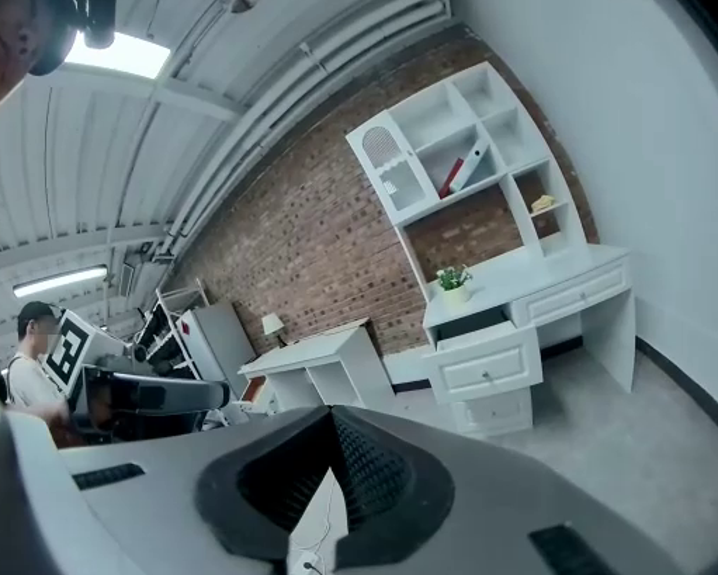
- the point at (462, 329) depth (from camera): 1123 mm
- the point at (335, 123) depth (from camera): 1508 mm
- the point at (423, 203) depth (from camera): 1145 mm
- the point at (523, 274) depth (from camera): 951 mm
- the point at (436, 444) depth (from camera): 62 mm
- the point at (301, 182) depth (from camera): 1718 mm
